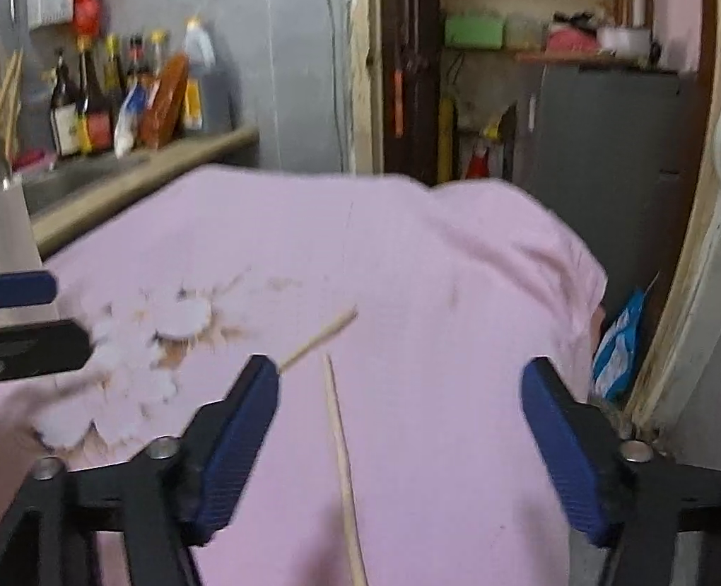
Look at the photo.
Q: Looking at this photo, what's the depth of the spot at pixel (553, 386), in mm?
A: about 94 millimetres
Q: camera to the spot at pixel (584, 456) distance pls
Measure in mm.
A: about 71 millimetres
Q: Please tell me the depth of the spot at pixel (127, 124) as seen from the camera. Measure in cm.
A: about 75.2 centimetres
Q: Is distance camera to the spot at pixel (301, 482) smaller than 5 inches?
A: no
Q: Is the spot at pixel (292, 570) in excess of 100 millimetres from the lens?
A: yes
